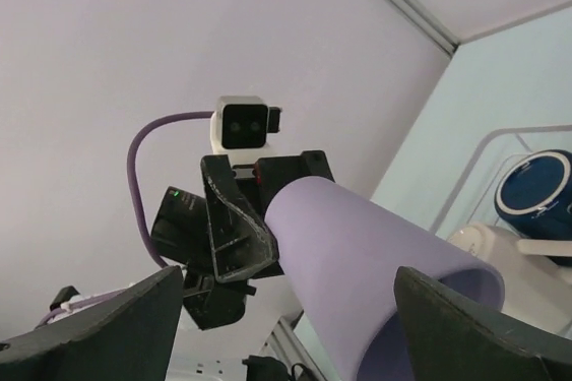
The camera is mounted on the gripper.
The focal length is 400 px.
[request] Suppose the lavender tumbler and the white mug near (542, 294) were aligned directly in front of the lens, one behind the other. Which would hide the other, the lavender tumbler or the white mug near (542, 294)?
A) the white mug B) the lavender tumbler
[reply] B
[request] Which of the lavender tumbler or the dark blue mug near (553, 198) could be slid left, as the camera sees it, without getting any closer to the other?
A) the dark blue mug B) the lavender tumbler
[reply] B
[request] From the camera, which is not to the right of the other, the lavender tumbler or the dark blue mug near (553, 198)?
A) the lavender tumbler B) the dark blue mug
[reply] A
[request] If a horizontal line sweeps up the photo from its bottom edge, which would it touch first, the dark blue mug near (553, 198) or the white mug near (542, 294)?
A) the dark blue mug B) the white mug
[reply] B
[request] Leaving out the nearer of the white mug near (542, 294) and the lavender tumbler to the camera, is the white mug near (542, 294) the one left?
A) no B) yes
[reply] B
